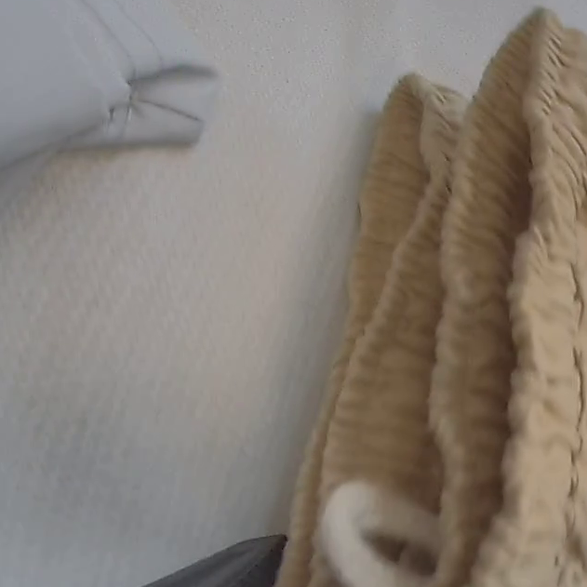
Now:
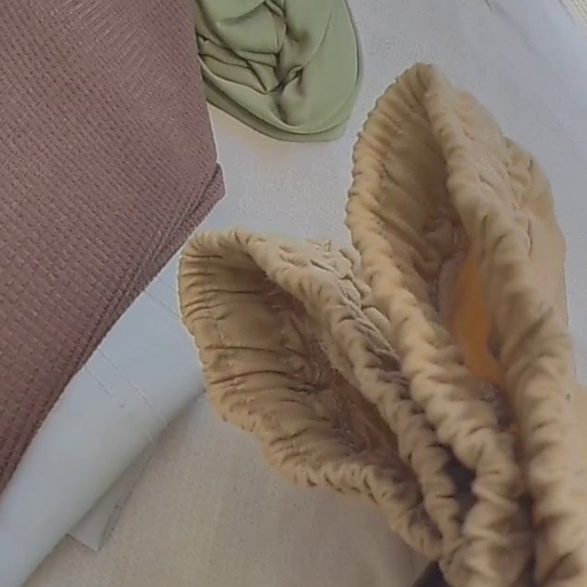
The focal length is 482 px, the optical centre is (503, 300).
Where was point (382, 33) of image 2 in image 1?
out of view
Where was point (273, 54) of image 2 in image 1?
out of view
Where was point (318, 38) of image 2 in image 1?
out of view
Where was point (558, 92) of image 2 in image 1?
out of view
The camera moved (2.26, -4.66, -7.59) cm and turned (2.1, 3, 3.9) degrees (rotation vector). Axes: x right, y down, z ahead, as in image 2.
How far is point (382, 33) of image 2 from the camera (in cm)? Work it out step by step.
Same point in image 1: out of view, so can't triangulate
Depth by eye ≈ 28.8 cm
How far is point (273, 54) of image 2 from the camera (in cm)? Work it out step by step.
Same point in image 1: out of view, so can't triangulate
Depth by eye ≈ 18.2 cm
